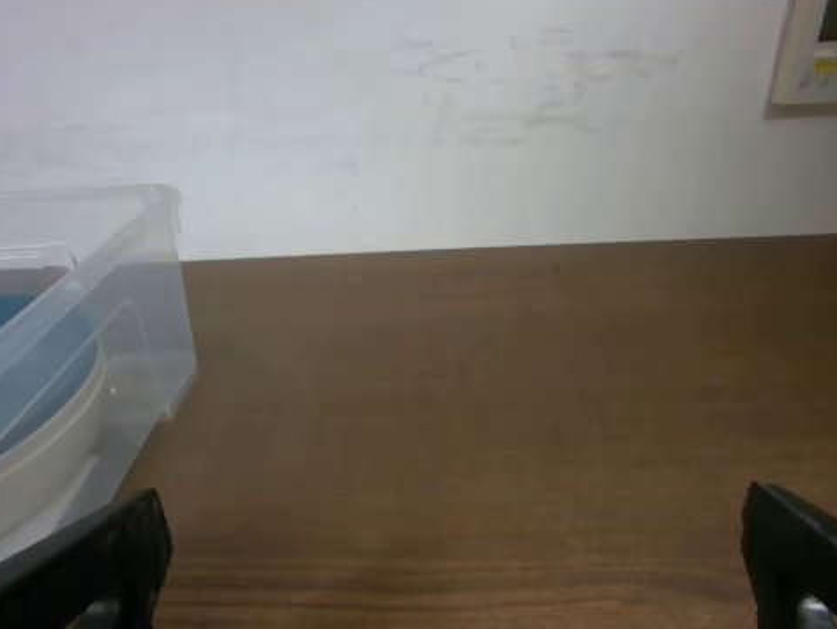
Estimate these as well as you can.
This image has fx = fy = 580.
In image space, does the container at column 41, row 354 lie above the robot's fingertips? Yes.
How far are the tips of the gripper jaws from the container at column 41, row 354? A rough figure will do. 231 mm.
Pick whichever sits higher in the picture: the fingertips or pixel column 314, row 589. The fingertips.
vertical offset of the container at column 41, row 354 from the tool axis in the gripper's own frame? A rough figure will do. Down by 49 mm.
